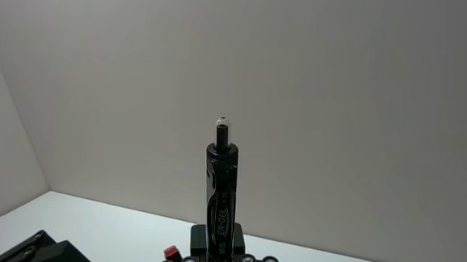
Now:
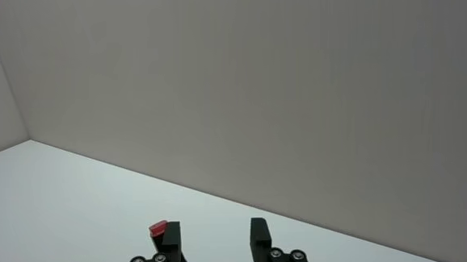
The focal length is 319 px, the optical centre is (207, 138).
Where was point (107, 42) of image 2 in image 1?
[112, 106]
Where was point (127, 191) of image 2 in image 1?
[137, 229]
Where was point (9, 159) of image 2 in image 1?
[32, 210]
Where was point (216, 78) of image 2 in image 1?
[202, 131]
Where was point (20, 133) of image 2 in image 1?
[40, 185]
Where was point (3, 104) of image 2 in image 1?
[25, 161]
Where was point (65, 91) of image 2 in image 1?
[79, 147]
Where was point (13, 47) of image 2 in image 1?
[33, 113]
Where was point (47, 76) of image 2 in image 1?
[63, 136]
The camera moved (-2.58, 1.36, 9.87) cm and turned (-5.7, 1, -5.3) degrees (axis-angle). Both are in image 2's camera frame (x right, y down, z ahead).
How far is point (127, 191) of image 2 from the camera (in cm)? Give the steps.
Match in image 1: (137, 229)
Lens distortion: small
Corrected for the turn = (137, 229) rotated by (5.7, -1, 5.3) degrees = (126, 189)
Shift in y = 189 − 191 = -2 px, too small to triangulate
Estimated depth ≈ 53.2 cm
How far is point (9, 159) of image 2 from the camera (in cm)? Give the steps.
Match in image 1: (32, 210)
Lens distortion: small
Corrected for the turn = (32, 210) rotated by (5.7, -1, 5.3) degrees = (23, 161)
Shift in x = 23 − 9 = 14 px
Pixels from centre = 23 − 207 = -184 px
Depth = (focal length × move right − pixels from centre × move ahead) ÷ shift = (319 × (-2.58) − (-184) × 9.87) ÷ 14 = (-823.02 − (-1816.08)) ÷ 14 = 993.06 ÷ 14 = 70.9 cm
